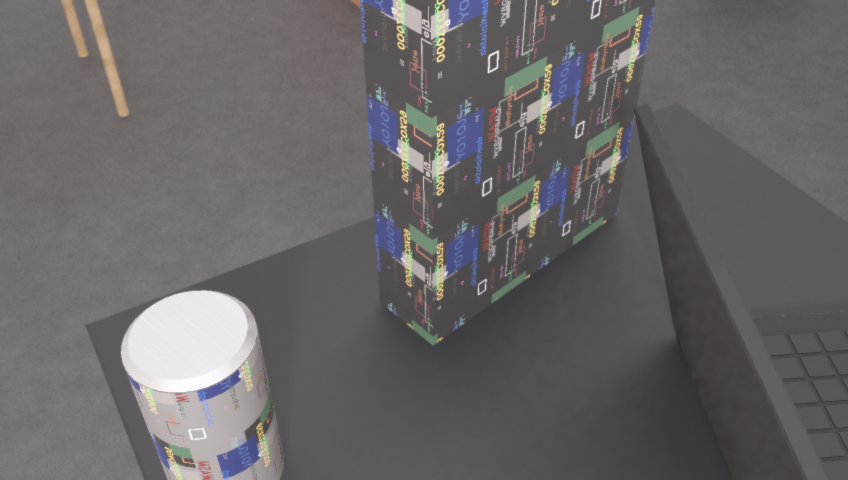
please estimate depth for the can at <204, 388>
Answer in millimetres. -> 407 mm.
Now find how far the can at <204, 388> is from the spot at <303, 407>. Answer in millimetres. -> 142 mm.
For the spot at <805, 411> and the spot at <339, 135>, whose distance to the camera is larger? -> The spot at <339, 135>.
